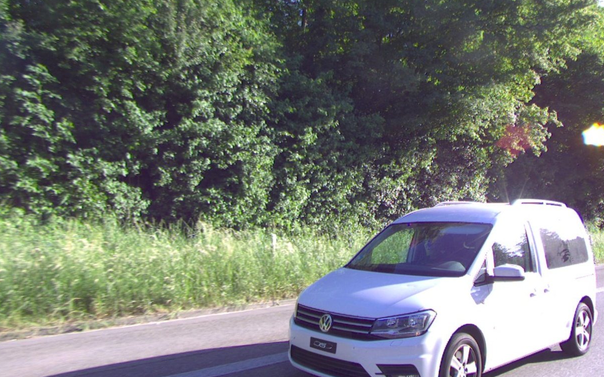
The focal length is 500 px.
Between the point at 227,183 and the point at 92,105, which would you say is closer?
the point at 92,105

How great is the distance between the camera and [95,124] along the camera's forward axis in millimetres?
11473

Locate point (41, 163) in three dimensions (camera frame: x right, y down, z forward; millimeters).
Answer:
(-5386, -497, 10269)

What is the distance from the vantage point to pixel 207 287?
8593mm

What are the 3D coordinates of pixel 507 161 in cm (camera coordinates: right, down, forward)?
(891, -110, 2169)

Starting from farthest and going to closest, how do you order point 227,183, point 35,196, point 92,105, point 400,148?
point 400,148
point 227,183
point 92,105
point 35,196

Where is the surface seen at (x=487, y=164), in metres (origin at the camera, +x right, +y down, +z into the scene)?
(8.27, -1.03, 22.34)

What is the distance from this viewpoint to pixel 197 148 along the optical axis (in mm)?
12764

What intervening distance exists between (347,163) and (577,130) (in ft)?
60.9

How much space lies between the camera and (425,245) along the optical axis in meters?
6.48

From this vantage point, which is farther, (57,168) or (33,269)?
(57,168)

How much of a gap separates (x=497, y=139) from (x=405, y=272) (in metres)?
18.5

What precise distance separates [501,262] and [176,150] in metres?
9.44

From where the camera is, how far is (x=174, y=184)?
12.7 m

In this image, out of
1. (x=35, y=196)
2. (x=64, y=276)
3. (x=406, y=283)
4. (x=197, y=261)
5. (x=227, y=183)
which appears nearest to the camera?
(x=406, y=283)

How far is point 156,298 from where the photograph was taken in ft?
26.3

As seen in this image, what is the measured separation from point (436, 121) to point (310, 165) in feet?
20.5

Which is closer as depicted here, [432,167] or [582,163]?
[432,167]

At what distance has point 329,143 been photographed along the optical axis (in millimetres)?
15635

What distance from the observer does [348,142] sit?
15.9m

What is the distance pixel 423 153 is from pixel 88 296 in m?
14.3

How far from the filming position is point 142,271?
8850 mm

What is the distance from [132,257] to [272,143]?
21.8 ft
